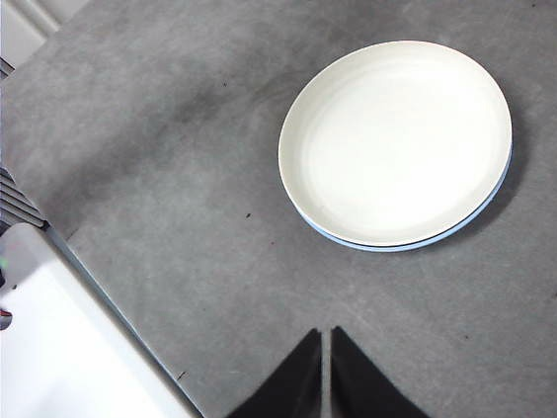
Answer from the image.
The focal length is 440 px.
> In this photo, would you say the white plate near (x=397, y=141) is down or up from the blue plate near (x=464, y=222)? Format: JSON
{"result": "up"}
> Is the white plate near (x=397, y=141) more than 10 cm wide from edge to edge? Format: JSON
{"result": true}
